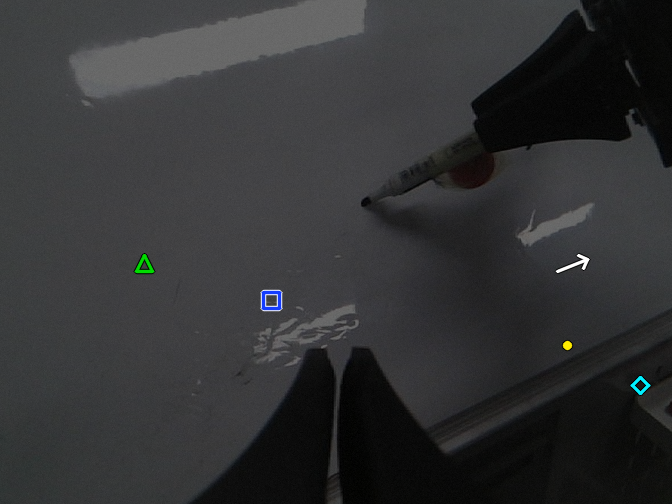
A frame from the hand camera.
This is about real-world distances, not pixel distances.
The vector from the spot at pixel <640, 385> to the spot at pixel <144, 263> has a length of forty-eight centimetres.
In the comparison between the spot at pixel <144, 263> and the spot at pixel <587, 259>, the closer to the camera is the spot at pixel <144, 263>.
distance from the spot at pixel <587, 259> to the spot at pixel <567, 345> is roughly seven centimetres
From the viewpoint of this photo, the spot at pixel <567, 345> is thirty-nine centimetres away.
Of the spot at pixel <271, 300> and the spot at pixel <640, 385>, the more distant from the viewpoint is the spot at pixel <640, 385>.
